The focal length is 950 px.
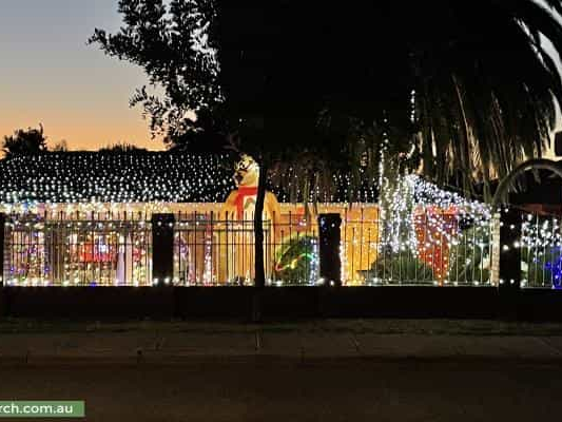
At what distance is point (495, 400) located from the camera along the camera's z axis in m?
9.40

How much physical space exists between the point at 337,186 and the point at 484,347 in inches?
439

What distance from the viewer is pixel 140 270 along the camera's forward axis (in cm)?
1548

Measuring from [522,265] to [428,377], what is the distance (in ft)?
17.8

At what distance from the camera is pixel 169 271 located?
15121 mm

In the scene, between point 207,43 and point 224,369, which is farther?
point 207,43

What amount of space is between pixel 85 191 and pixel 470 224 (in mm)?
12088

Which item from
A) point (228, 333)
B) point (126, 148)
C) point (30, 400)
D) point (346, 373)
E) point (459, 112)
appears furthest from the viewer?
point (126, 148)

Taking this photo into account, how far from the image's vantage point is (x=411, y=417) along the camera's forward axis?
8548 millimetres

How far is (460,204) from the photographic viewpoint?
74.6 ft

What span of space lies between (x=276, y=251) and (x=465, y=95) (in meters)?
5.85

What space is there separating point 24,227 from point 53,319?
66.5 inches

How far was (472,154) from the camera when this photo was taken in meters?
20.1

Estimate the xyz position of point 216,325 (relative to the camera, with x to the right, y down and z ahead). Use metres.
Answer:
(-0.97, 1.73, 14.31)

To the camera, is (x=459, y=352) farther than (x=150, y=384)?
Yes

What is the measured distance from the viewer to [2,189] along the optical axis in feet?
83.5

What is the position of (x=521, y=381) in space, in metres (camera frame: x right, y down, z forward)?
(2.65, 1.88, 10.58)

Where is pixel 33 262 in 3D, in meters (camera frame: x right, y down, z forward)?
(-4.09, 0.84, 15.45)

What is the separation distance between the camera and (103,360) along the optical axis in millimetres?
11513

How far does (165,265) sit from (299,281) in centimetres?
223

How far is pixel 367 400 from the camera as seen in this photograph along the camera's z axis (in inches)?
368

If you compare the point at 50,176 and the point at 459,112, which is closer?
the point at 459,112

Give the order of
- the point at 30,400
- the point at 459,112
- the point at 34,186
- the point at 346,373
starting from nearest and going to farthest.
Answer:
the point at 30,400, the point at 346,373, the point at 459,112, the point at 34,186
